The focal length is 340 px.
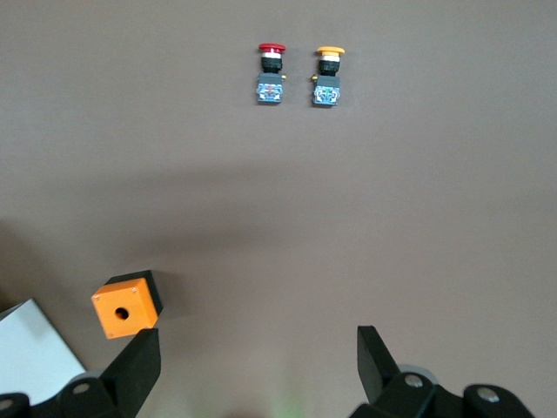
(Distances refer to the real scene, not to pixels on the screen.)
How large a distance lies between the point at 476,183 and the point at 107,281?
2.058 ft

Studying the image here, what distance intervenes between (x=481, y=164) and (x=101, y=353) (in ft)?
2.398

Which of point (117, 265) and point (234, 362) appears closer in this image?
point (117, 265)

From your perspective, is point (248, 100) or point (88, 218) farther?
point (88, 218)

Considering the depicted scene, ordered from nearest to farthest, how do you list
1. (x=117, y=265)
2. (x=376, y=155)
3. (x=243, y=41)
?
(x=243, y=41) < (x=376, y=155) < (x=117, y=265)

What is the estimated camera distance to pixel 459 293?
594 mm

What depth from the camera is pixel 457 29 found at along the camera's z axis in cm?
48.1

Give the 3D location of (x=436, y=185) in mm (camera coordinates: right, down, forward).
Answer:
(252, -41, 541)

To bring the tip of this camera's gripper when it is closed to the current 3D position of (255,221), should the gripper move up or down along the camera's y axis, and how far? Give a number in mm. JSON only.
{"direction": "up", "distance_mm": 42}

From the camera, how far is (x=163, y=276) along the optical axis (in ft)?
1.867

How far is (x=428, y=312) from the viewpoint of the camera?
602 mm

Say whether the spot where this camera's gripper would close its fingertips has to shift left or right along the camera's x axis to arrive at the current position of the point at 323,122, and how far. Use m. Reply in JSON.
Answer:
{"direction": "right", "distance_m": 0.076}

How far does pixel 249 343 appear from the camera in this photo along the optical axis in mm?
609

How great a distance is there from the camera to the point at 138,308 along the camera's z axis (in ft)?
1.685

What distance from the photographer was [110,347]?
602 mm

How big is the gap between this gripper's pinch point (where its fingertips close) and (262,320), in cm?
45.4

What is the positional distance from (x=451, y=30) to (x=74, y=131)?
0.576 m

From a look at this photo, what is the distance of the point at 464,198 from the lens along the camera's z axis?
548 mm

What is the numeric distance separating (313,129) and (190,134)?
18.8 cm

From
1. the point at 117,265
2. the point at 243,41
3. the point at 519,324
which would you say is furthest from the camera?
the point at 519,324

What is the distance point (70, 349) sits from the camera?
23.62 inches

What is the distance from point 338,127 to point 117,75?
333 millimetres

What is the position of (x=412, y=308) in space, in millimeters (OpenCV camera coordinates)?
(237, 176, 599)

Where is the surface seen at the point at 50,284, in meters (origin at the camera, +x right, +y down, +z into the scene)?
(-0.391, 0.126, 0.566)

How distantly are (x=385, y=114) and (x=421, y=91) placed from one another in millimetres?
63

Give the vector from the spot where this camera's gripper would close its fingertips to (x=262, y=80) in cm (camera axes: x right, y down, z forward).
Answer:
(-1.4, -24.0, 30.3)

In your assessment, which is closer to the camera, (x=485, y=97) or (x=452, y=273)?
(x=485, y=97)
